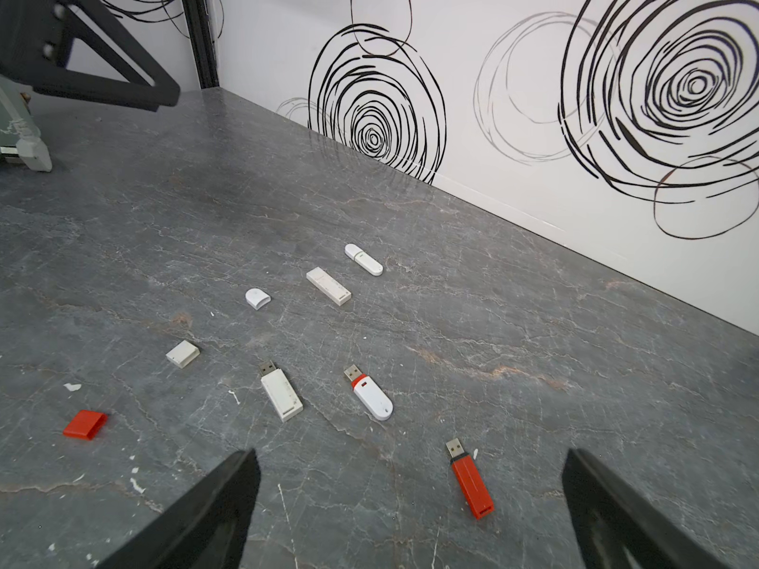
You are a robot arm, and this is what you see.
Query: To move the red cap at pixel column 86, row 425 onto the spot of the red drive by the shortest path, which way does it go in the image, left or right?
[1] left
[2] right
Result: [2] right
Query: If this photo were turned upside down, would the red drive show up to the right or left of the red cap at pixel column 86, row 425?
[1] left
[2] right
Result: [1] left
